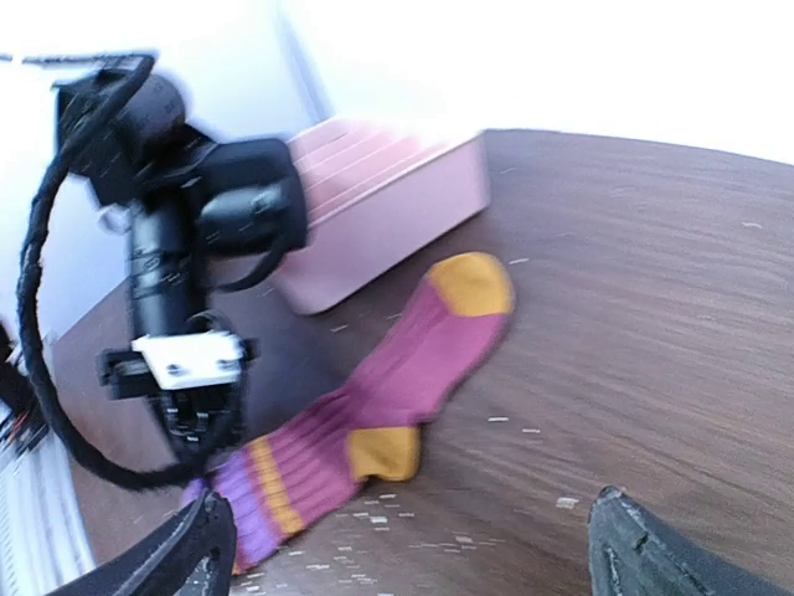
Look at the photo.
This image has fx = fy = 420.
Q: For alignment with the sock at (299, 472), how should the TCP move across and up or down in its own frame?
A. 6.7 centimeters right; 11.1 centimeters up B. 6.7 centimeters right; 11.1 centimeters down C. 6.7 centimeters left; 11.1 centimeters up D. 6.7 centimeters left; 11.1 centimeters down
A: D.
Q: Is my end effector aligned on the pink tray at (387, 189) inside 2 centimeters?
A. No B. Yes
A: A.
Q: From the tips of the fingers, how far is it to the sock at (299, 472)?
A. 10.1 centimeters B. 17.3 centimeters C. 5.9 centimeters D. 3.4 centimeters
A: B.
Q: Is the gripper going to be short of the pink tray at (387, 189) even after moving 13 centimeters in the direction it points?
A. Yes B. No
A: A.
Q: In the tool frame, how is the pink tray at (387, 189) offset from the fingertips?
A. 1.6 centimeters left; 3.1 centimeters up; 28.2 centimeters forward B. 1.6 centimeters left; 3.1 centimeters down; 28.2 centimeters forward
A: A.
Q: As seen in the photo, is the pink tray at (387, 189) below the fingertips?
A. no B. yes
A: A.
